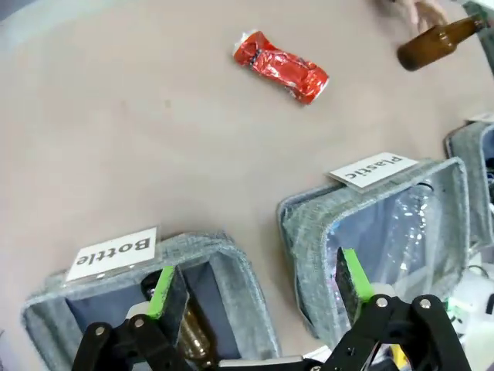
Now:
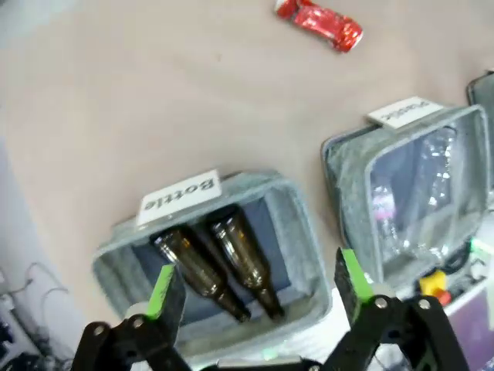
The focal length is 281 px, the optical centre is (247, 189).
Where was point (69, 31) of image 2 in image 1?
[29, 64]
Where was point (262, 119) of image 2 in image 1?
[212, 175]
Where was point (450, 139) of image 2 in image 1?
[425, 197]
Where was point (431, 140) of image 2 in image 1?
[403, 199]
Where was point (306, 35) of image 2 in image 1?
[266, 83]
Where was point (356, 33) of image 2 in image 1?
[320, 81]
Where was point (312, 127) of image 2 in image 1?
[267, 186]
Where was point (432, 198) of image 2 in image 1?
[404, 262]
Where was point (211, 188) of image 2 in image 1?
[147, 248]
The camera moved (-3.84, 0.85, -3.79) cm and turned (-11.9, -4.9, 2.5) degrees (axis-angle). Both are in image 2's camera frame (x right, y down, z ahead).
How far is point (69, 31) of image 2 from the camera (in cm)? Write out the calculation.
In image 1: (29, 64)
Lens distortion: too large to triangulate
Depth ≈ 31.6 cm
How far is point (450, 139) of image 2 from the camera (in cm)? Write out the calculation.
In image 1: (425, 197)
Lens distortion: too large to triangulate
Depth ≈ 40.8 cm
